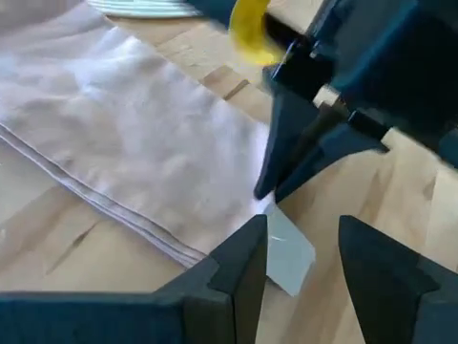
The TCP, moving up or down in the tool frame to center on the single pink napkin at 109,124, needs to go 2 cm up.
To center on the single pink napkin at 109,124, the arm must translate left.
